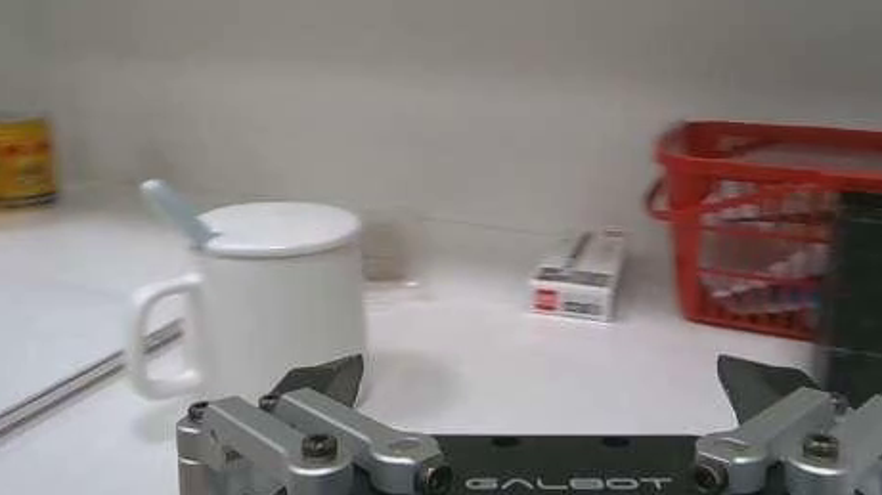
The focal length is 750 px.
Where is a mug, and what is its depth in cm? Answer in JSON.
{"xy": [270, 293], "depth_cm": 34.2}
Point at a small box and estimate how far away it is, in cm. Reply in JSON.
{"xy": [576, 279], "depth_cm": 51.9}
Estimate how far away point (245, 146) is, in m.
0.784
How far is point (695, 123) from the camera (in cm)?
61.0
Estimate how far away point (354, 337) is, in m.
0.378
